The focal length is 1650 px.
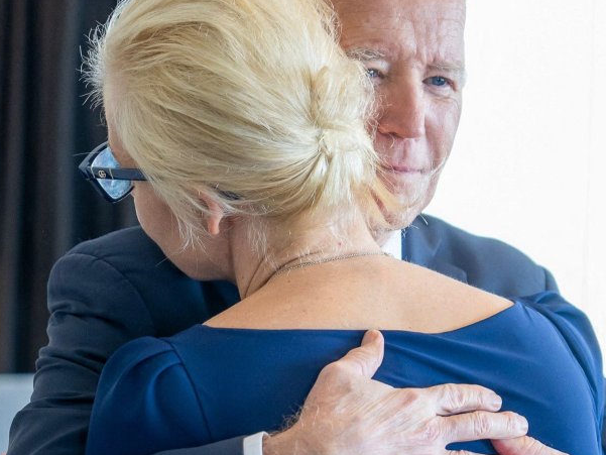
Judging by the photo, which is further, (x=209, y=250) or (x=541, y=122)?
(x=541, y=122)

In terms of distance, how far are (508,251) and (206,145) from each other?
524 millimetres

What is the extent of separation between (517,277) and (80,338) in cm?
46

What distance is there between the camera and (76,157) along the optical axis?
18.7 feet

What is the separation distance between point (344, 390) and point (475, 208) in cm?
399

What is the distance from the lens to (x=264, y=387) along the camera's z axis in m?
1.21

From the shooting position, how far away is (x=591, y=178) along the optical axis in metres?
4.96

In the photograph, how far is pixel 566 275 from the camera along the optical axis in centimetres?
503

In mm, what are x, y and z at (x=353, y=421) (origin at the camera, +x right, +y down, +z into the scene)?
(35, 136, 1152)

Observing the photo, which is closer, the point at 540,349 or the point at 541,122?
the point at 540,349

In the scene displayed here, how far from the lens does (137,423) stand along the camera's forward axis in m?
1.22

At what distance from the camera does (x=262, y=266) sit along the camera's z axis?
130 cm

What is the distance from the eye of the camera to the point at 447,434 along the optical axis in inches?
47.3

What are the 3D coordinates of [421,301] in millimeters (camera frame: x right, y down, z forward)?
(91, 56, 1262)

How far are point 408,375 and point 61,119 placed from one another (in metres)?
4.62

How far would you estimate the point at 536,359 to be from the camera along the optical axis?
1268mm

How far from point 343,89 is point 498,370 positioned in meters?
0.25

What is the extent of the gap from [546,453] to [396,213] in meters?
0.32

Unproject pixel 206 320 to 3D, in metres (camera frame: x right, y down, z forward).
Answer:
(-0.08, 0.08, 1.42)

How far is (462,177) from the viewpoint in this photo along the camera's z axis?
513cm

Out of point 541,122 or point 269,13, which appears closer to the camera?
point 269,13
